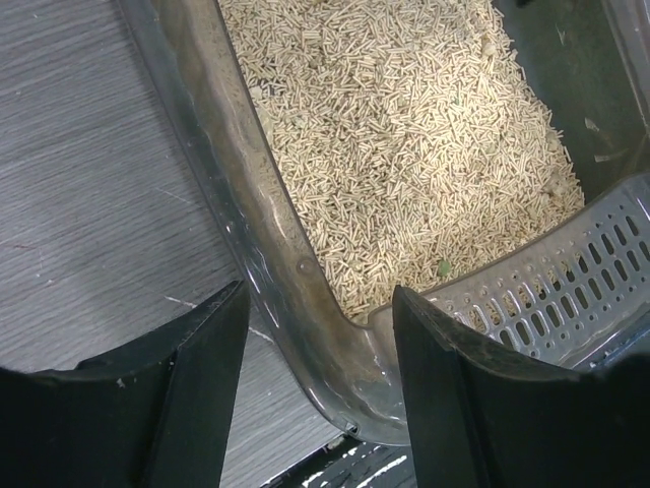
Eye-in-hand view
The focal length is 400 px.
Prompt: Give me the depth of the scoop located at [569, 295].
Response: 8.0 inches

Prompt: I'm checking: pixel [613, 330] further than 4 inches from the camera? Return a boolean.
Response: true

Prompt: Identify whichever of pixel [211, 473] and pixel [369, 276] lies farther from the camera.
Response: pixel [369, 276]

